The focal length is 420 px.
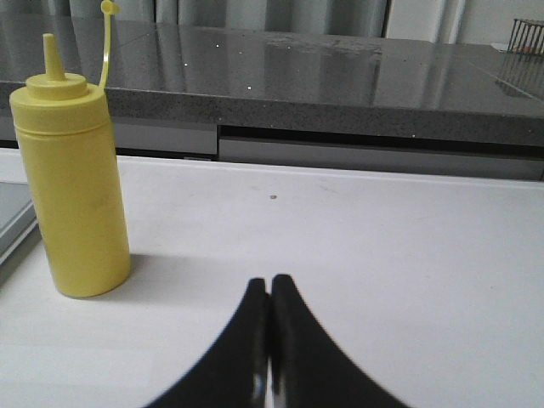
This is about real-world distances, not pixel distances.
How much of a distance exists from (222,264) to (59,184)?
0.161m

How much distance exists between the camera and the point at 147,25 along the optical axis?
103.6 cm

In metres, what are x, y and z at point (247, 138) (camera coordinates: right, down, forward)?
(-0.031, -0.078, 0.591)

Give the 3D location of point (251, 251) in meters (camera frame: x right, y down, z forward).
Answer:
(-0.018, 0.057, 0.416)

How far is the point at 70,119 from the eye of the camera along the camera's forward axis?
10.89 inches

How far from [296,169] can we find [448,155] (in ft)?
0.698

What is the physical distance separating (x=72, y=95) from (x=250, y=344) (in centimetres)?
25.7

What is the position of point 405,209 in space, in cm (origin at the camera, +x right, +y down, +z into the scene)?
(16.3, 1.8, 50.3)

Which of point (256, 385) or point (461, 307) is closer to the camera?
point (256, 385)

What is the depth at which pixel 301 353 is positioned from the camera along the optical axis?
0.076 meters

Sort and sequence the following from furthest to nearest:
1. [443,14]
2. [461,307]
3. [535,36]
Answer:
[443,14] > [535,36] > [461,307]

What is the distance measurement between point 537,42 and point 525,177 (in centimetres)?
56.9

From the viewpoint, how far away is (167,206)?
47.9 cm

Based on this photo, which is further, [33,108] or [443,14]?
[443,14]

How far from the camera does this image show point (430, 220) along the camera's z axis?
48.4cm

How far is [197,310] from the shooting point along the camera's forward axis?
340 mm

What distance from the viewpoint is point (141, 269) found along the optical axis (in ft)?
1.248

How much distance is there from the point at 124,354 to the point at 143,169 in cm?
30.5

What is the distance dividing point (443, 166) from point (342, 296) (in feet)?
1.048

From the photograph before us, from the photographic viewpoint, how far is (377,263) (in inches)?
16.10

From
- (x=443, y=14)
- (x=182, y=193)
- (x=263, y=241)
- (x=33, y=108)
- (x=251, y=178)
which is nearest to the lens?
(x=33, y=108)

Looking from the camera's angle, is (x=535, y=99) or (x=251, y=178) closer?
(x=251, y=178)

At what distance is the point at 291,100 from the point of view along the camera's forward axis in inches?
21.48
